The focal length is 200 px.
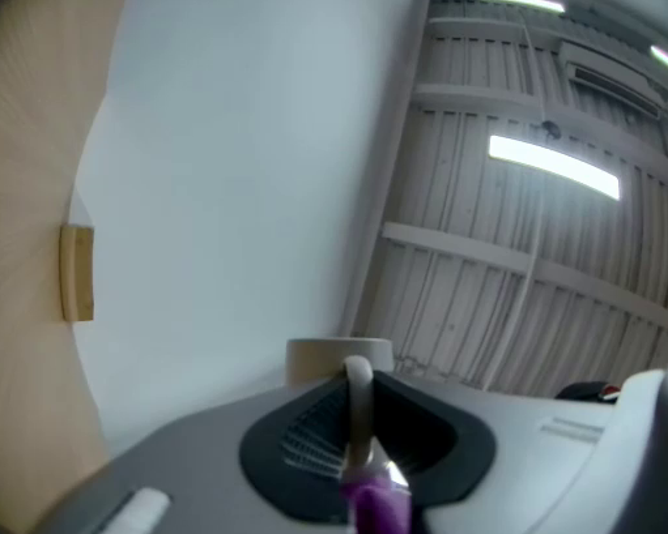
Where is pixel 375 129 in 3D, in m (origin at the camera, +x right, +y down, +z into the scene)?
(0.329, -1.151, 1.436)

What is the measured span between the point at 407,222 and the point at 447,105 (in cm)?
145.6

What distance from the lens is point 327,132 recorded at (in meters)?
1.060

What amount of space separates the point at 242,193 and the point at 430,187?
1.764 m

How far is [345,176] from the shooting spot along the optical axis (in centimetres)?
131.4

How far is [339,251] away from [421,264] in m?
0.876

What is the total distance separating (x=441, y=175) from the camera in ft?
5.682

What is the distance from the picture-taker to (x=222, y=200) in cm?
70.7

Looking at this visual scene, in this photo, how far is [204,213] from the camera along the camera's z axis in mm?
660

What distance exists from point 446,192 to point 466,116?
985mm

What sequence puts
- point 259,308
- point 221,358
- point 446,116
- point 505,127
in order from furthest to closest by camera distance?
point 446,116 > point 505,127 > point 259,308 > point 221,358

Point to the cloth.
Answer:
(379, 533)

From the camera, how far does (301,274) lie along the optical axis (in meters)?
1.198

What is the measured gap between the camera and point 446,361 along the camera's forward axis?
162.4 centimetres

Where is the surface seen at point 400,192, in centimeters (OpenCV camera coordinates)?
(67.6, -77.6, 189.2)

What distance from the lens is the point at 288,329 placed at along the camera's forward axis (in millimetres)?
1200

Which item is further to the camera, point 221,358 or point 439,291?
point 439,291

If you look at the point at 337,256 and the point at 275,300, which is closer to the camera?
the point at 275,300
